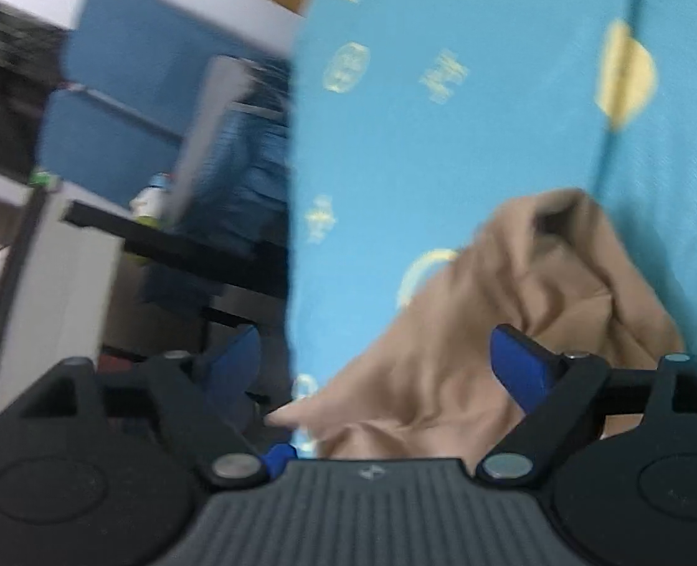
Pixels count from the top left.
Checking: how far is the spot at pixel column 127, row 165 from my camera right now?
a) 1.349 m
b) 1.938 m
a
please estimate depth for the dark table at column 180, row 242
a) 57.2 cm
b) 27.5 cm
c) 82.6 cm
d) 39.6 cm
c
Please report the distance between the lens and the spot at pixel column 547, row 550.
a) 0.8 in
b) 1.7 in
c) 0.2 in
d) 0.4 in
b
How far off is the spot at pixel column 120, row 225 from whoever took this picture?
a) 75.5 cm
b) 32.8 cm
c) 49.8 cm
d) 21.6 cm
a
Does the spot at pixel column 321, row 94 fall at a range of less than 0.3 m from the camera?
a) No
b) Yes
a
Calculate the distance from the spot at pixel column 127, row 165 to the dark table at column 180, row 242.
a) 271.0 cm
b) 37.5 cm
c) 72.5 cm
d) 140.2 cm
c
